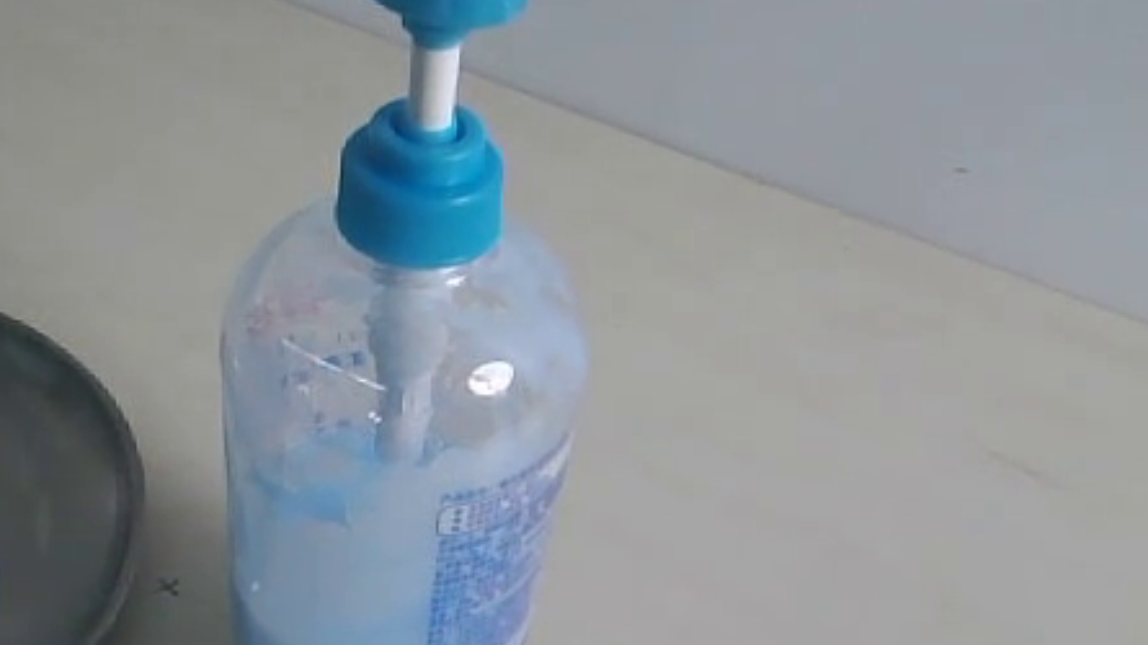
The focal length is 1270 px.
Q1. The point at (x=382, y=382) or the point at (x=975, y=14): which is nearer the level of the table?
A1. point at (x=975, y=14)

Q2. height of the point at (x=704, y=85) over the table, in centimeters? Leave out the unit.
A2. 4.0

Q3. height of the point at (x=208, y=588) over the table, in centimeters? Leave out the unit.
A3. 0.0

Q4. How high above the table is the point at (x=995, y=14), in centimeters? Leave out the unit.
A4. 11.9

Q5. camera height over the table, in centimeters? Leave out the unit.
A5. 35.6

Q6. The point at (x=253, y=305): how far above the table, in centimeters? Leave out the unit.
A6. 17.3

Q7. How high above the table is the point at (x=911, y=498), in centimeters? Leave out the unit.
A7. 0.0

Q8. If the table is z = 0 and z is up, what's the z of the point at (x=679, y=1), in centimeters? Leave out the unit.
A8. 7.8

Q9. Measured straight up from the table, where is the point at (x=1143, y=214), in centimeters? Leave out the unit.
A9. 5.3

